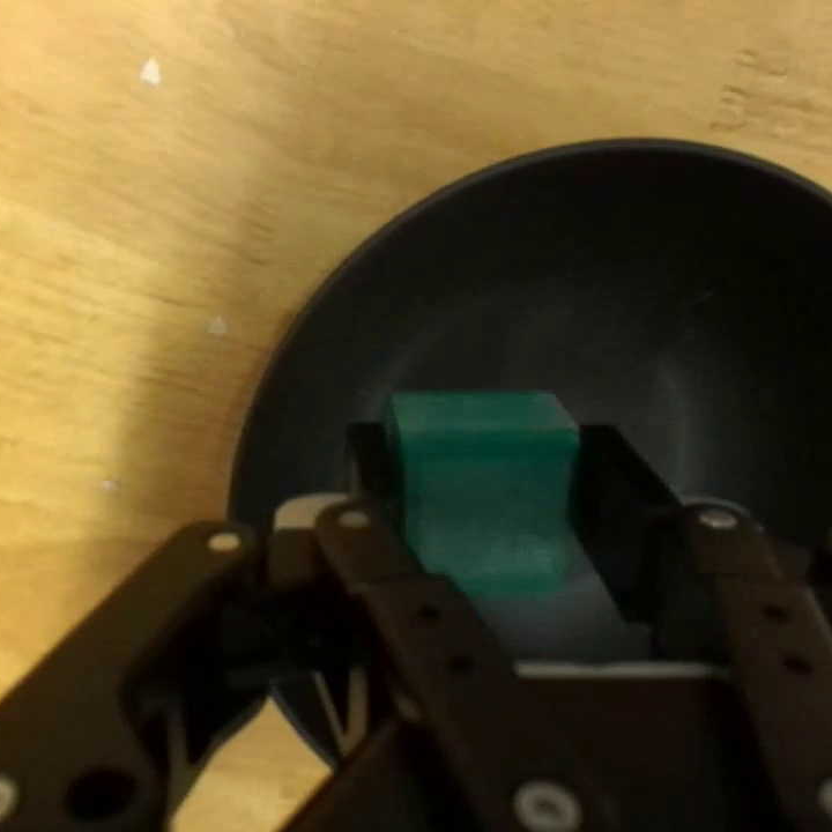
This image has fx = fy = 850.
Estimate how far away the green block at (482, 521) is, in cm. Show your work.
Actual span ≈ 4.0 cm
Endpoints: (482, 393), (482, 593)
Span in pixels = 593 − 393 = 200 px
Distance = focal length × actual span / span in pixels = 850 × 4.0 / 200 = 17.0 cm
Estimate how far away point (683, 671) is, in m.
0.10
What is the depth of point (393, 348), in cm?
23.6
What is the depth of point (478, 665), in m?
0.09
